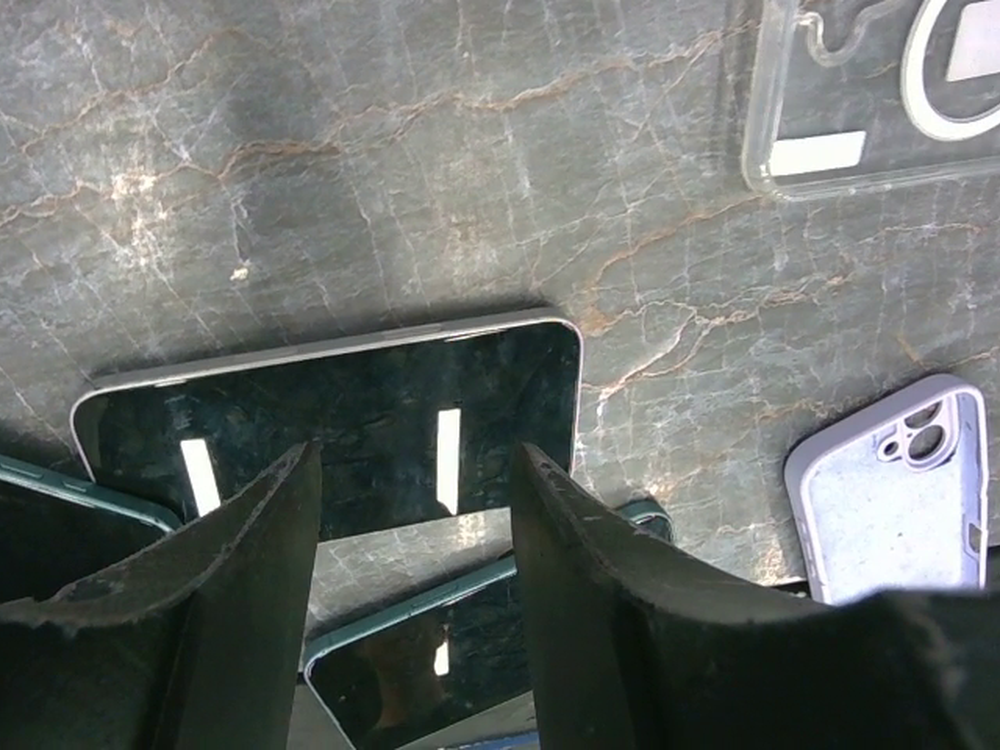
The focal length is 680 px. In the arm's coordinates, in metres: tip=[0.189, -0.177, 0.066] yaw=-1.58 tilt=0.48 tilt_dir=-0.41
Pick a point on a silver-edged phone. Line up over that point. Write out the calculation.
Silver-edged phone: pixel (375, 399)
Where the gripper would land: (380, 369)
Gap right in the image: about -0.002 m
Gap up in the image: about -0.010 m
Image right, in the arm's axes = (cos(yaw), sin(yaw)) = (cos(-1.58), sin(-1.58)) = (-0.009, -1.000)
Image up, in the arm's axes = (-sin(yaw), cos(yaw)) = (1.000, -0.009)
Move = gap right * image right + gap up * image up = -0.002 * (-0.009, -1.000) + (-0.010) * (1.000, -0.009) = (-0.010, 0.002) m
Goal = tip + move = (0.189, -0.177) + (-0.010, 0.002) = (0.179, -0.175) m
Distance to move = sqrt((-0.010)^2 + 0.002^2) = 0.010 m
Lined up already (within 0.02 m)? 0.010 < 0.02, so yes
